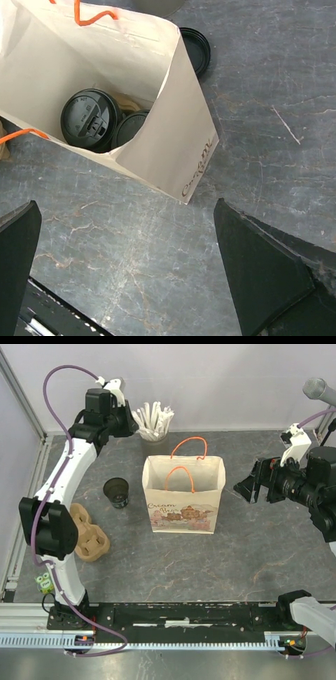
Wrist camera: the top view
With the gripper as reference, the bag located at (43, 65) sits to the left.
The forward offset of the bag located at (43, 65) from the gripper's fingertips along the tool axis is 0.274 m.
